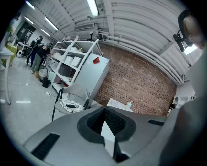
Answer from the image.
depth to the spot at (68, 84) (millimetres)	1086
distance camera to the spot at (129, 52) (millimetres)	1628
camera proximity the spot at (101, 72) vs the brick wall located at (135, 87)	spot at (101, 72)
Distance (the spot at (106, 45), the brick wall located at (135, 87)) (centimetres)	211.5
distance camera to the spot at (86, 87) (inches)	41.0
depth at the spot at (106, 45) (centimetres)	184.1
